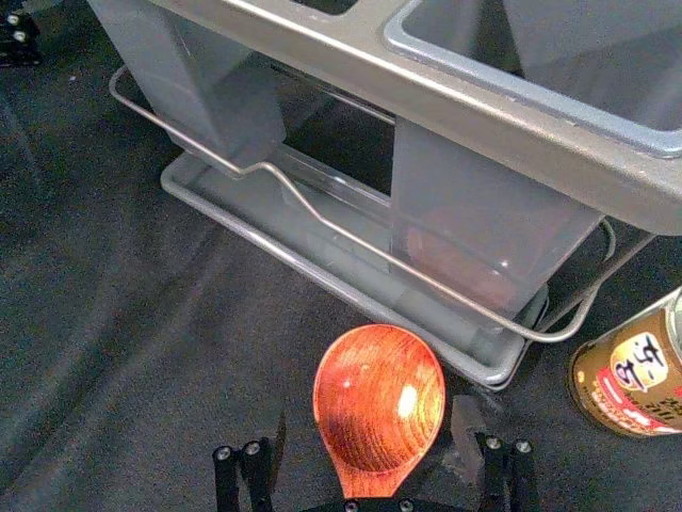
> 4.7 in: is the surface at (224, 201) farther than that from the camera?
yes
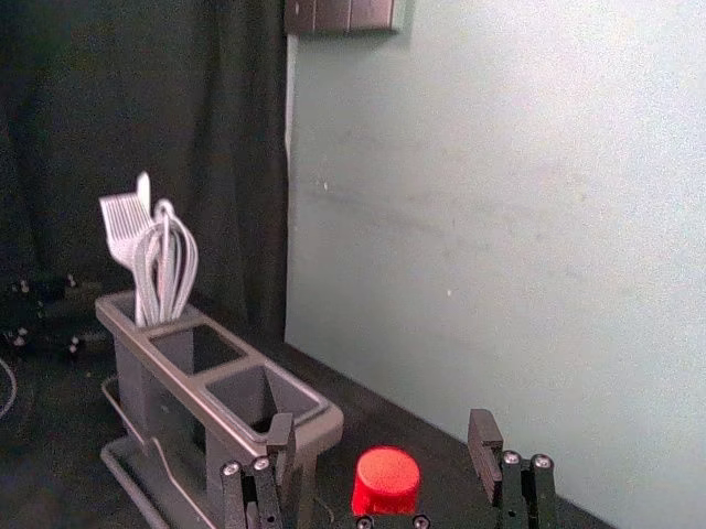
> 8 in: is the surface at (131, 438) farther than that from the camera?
yes
